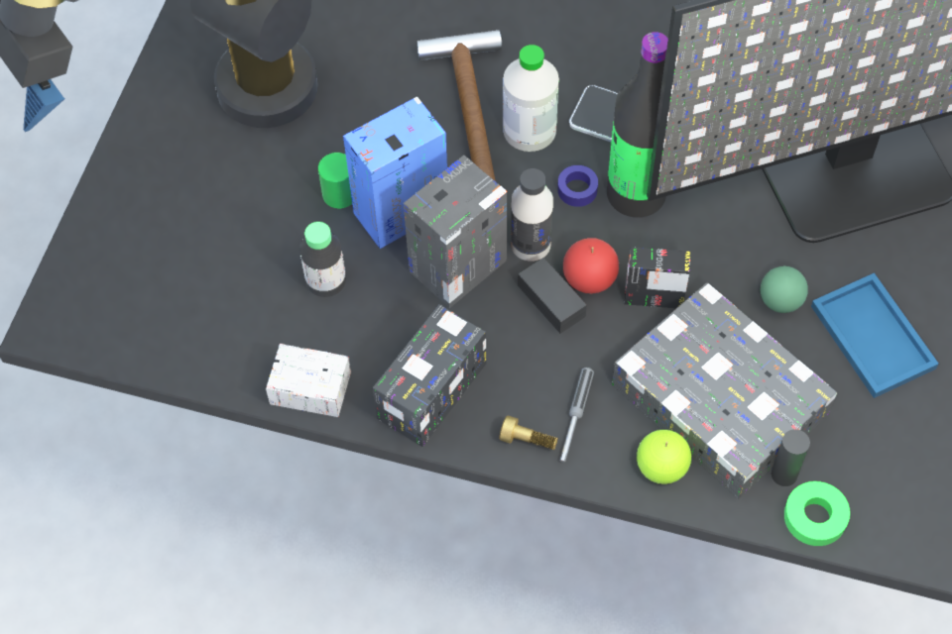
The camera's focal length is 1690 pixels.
- how far apart the bottle at pixel (322, 261) and the spot at (240, 33)
Give it in m.
= 0.30
- Tell me whether the spot at (14, 168) is closer to the camera than the box at pixel (429, 374). True or false?
= false
- Calculate the distance from the cylinder at pixel (335, 180) to the box at pixel (429, 374). Give it in m.
= 0.31
- Give the 3D distance separating the spot at (814, 136) and the spot at (503, 409). Give it in m.
= 0.50
- More than 0.86 m between the camera and the bottle at pixel (322, 261)? True or false?
= true
- Estimate how far from the lens the cylinder at pixel (335, 180) is. Give it in m.
= 2.08
- please estimate depth for the spot at (814, 136)
Give it in m.
= 2.04
